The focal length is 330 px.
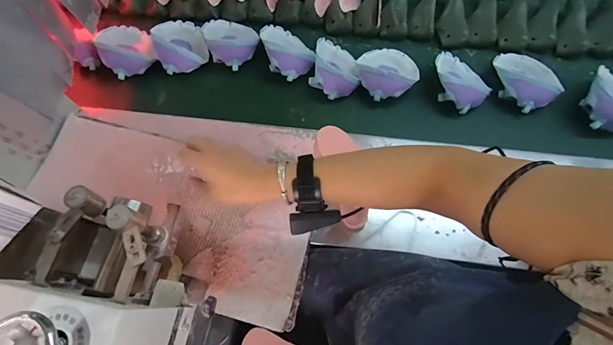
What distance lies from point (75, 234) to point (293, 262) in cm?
35.1

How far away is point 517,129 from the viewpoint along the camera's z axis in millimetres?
754

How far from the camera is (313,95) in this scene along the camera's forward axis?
766mm

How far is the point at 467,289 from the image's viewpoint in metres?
0.474

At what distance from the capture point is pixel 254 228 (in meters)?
0.622

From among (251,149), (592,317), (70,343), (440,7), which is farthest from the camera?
(440,7)

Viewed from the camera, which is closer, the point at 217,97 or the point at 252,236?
the point at 252,236

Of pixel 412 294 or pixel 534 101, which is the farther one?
pixel 534 101

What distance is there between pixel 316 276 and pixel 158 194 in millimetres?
347

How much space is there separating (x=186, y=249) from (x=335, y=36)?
630 mm

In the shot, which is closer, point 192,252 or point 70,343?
point 70,343

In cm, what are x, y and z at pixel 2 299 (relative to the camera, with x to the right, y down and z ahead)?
(-31.3, 13.1, 34.0)

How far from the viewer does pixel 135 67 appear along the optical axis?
79.0 centimetres

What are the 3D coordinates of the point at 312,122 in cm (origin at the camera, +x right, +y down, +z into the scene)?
(1.3, -11.5, 75.7)

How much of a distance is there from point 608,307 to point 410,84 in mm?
585

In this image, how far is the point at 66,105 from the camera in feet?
2.320

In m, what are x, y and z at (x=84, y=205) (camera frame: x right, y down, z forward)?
(-0.287, 0.043, 0.427)

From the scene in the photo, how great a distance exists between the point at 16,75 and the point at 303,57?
0.554 meters

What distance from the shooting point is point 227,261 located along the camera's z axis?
608mm

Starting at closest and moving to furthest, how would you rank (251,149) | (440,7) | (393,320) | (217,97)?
(393,320) → (251,149) → (217,97) → (440,7)

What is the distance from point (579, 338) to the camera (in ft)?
0.669

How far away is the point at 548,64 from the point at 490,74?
0.519ft

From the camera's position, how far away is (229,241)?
24.52 inches
